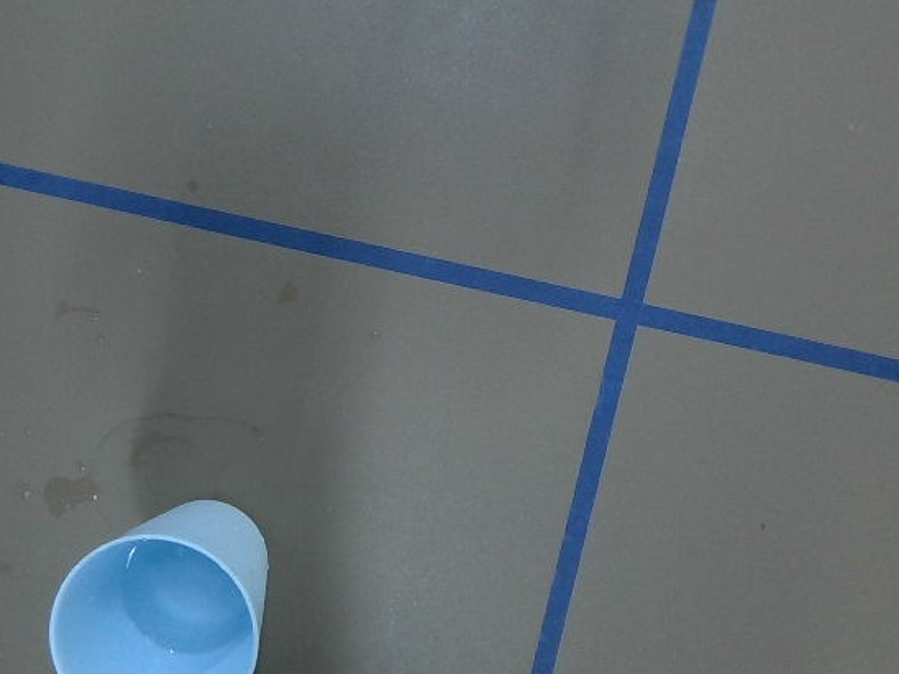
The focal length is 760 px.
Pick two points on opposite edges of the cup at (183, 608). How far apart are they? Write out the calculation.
Physical span: about 7.7 cm
Edges: (53, 608), (263, 608)
Span in pixels = 263 - 53 = 210 px
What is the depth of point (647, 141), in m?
0.34
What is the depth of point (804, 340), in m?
0.34
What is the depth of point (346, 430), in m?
0.35
